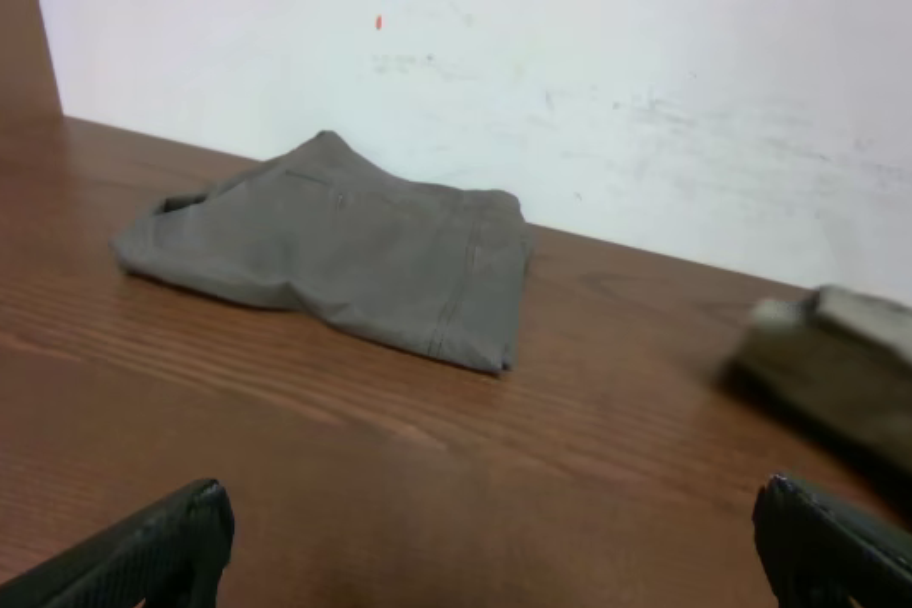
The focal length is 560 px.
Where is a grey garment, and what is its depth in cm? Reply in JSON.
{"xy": [325, 238], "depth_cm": 41.2}
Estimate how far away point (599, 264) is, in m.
0.555
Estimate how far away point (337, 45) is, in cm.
52.4
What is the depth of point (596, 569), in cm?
27.4
